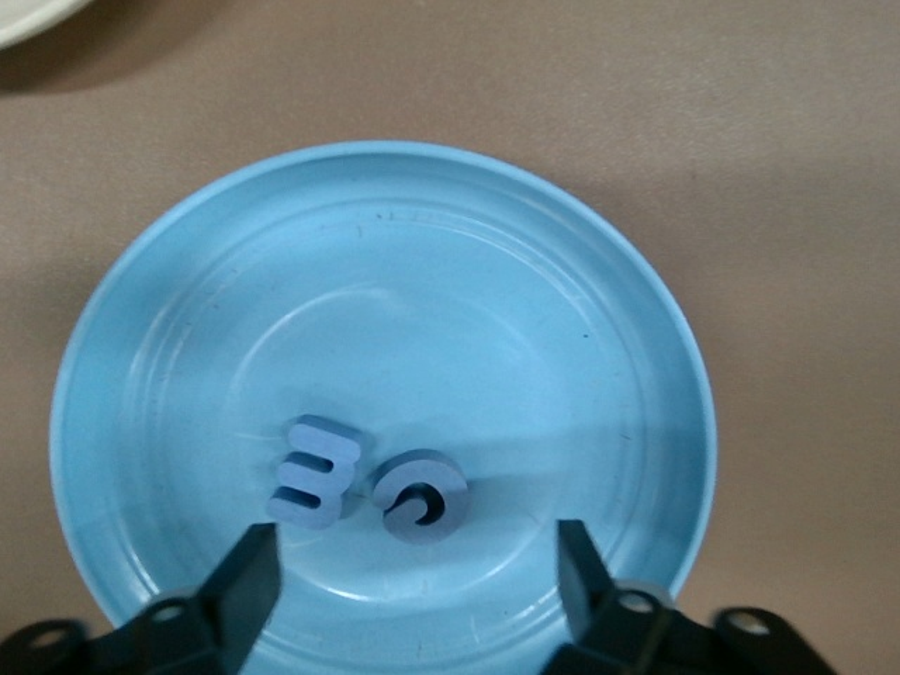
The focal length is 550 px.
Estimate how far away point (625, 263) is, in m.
0.152
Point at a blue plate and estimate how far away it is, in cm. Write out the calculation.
Location: (416, 294)
Edges: (54, 408), (712, 408)
Size in the image = 712 − 54 = 658 px
Physical size ≈ 18.9 cm
Depth = focal length × physical size / size in the image = 550 × 18.9 / 658 = 15.8 cm
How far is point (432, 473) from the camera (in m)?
0.177
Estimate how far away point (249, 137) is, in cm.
16.4
